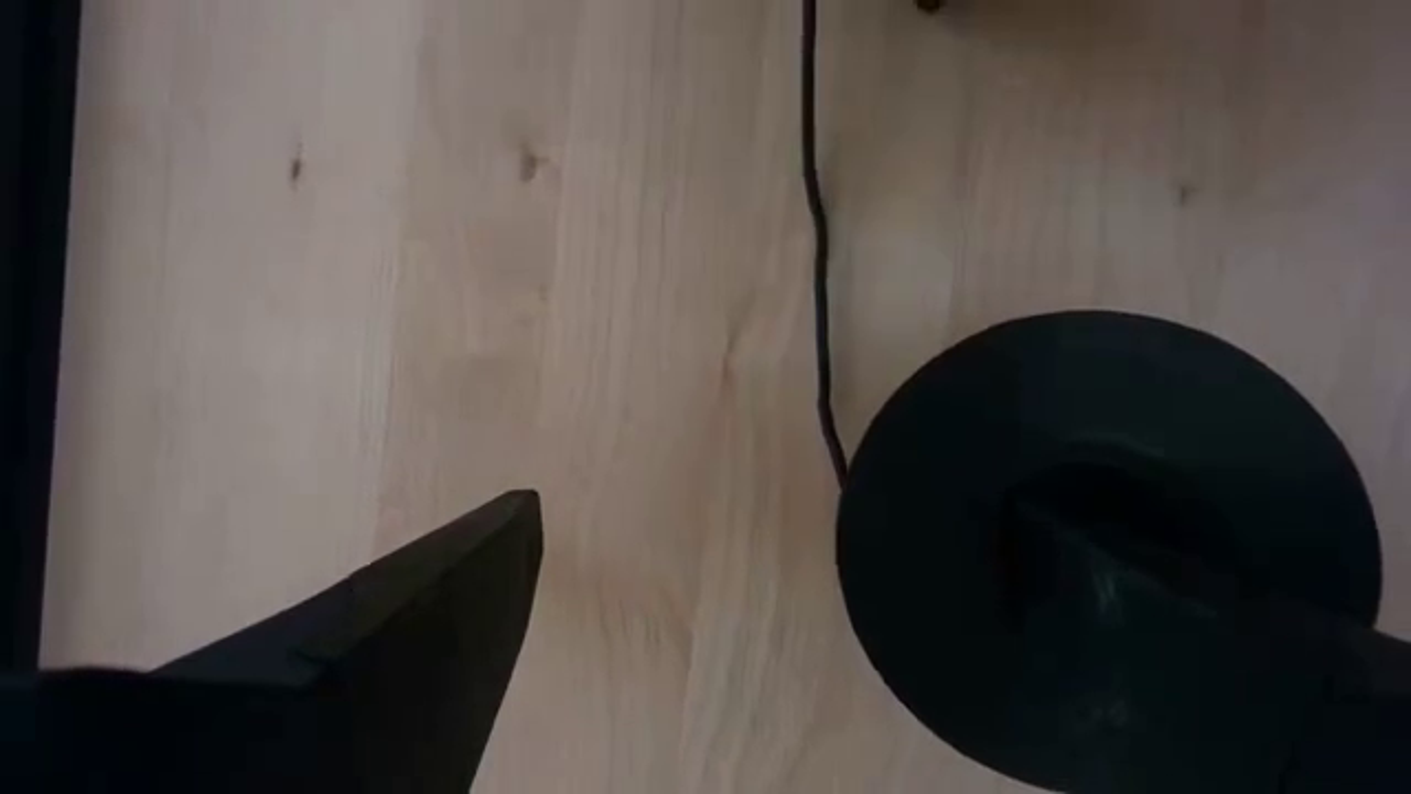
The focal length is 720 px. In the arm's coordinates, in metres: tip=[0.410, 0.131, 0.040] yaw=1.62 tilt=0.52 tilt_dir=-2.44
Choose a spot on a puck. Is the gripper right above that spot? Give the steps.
Puck: at (1103, 519)
Where the gripper would land: (825, 505)
Error right in the image ≈ 0.045 m
Error up in the image ≈ 0.002 m
Image right, in the arm's axes = (cos(yaw), sin(yaw)) = (cos(1.62), sin(1.62)) = (-0.049, 0.999)
Image up, in the arm's axes = (-sin(yaw), cos(yaw)) = (-0.999, -0.049)
Move = error right × image right + error up × image up = 0.045 × (-0.049, 0.999) + 0.002 × (-0.999, -0.049) = (-0.004, 0.045) m
Goal = tip + move = (0.410, 0.131) + (-0.004, 0.045) = (0.406, 0.176) m
Length of the move = √((-0.004)² + 0.045²) = 0.045 m
Lined up (within 0.02 m)? 0.045 ≥ 0.02, so no
